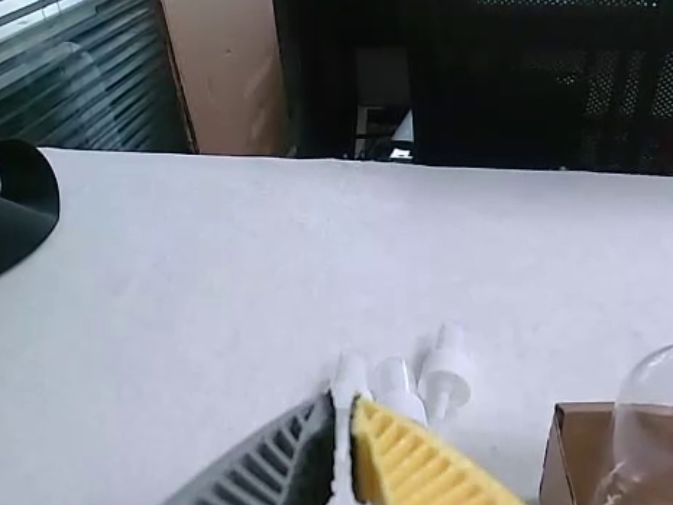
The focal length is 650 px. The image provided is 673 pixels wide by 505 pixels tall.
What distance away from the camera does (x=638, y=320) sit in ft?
1.098

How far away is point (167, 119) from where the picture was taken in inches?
48.50

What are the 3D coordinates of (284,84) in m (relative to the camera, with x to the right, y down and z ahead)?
(-0.128, -0.417, 1.655)

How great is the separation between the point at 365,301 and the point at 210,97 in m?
1.013

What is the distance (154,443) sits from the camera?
29.7 centimetres

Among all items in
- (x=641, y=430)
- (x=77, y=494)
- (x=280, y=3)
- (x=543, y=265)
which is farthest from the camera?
(x=280, y=3)

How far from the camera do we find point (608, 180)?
45.5 centimetres

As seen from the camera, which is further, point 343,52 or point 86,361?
point 343,52

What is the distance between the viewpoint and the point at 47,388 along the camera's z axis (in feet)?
1.085

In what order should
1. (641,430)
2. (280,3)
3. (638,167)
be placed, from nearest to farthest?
(641,430) < (638,167) < (280,3)

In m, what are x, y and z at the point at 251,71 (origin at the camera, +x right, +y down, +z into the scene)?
(-0.185, -0.395, 1.462)

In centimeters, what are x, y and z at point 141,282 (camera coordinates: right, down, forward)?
(-11.6, 1.8, 39.9)

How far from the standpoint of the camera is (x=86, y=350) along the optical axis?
35.2 cm

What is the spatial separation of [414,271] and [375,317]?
0.047 metres

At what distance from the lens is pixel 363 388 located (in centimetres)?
31.2

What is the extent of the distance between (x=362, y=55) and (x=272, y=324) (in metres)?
1.845

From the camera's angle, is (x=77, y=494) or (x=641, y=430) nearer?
(x=641, y=430)

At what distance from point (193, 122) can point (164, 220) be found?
32.39 inches

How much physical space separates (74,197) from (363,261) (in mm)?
232

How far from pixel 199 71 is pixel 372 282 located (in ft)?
3.172

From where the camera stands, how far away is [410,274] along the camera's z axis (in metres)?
0.385

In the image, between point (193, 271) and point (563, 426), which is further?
point (193, 271)

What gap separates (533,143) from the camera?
657 mm
